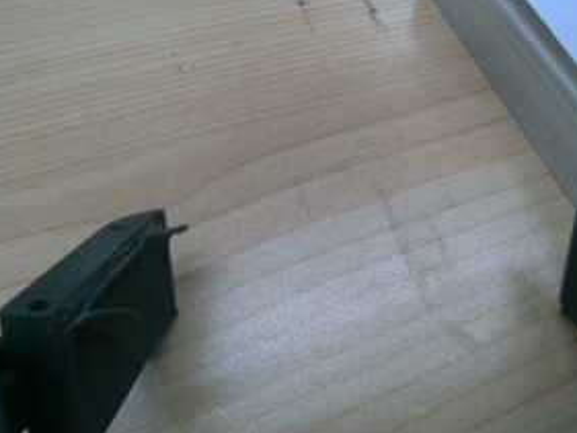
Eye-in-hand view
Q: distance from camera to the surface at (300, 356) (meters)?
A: 0.097 m
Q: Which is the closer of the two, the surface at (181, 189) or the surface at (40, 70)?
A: the surface at (181, 189)
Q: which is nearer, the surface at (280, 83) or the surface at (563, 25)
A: the surface at (563, 25)
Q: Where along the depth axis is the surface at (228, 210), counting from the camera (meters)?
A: 0.113 m
